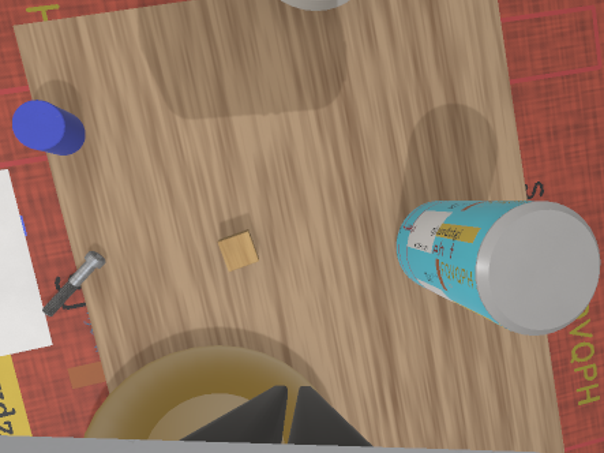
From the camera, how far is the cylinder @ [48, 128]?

25.8 cm

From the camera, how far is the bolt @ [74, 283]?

28.7 cm

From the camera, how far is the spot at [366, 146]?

31.5 cm

